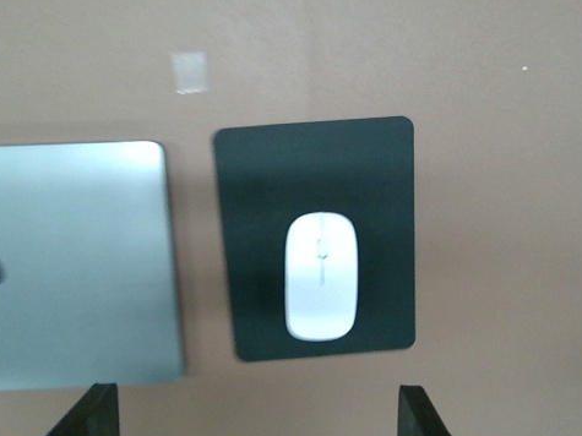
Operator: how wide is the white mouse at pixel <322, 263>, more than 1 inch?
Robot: Yes.
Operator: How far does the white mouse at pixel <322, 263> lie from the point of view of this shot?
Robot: 15.7 inches.
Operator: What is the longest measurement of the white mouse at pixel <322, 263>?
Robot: 4.5 inches.
